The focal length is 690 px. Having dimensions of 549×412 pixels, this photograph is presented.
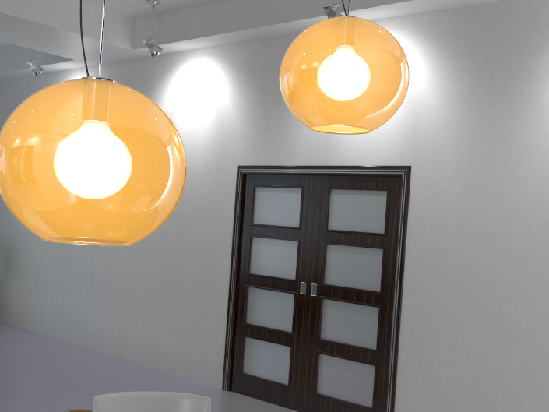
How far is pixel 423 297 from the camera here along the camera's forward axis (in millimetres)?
5090

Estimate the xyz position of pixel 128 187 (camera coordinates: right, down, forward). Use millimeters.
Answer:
(-250, -32, 1168)

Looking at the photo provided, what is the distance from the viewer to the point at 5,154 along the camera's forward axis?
118cm

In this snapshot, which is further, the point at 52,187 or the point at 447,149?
the point at 447,149

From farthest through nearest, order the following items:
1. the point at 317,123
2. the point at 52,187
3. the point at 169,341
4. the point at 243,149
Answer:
the point at 169,341, the point at 243,149, the point at 317,123, the point at 52,187

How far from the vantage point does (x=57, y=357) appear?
278 inches

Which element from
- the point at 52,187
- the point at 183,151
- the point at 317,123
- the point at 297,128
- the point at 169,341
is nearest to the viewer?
the point at 52,187

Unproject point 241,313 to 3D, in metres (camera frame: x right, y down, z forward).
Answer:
(-0.30, 0.97, 6.23)

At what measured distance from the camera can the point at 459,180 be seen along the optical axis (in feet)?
16.3

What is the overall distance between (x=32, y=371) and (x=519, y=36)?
5059mm

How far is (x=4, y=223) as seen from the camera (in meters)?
8.95

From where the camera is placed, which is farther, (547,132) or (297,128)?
(297,128)

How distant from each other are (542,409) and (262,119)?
3.23 meters

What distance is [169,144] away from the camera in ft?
4.06

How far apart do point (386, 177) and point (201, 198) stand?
201 centimetres

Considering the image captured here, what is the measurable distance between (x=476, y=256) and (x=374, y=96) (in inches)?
131

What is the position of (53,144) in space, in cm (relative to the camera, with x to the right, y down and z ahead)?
(-37, -10, 113)

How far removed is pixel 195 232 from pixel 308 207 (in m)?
1.36

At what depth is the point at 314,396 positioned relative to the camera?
5665mm

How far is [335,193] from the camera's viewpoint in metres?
5.68

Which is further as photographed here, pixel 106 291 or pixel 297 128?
pixel 106 291

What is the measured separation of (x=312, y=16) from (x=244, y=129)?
1271mm

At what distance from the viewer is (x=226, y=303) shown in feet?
20.8
